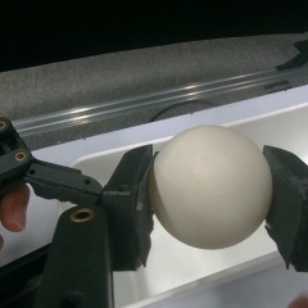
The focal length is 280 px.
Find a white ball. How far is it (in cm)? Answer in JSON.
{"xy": [212, 186], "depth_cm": 7.9}
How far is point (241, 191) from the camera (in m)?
0.080
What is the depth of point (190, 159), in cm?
8.3
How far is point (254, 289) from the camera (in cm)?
22.9
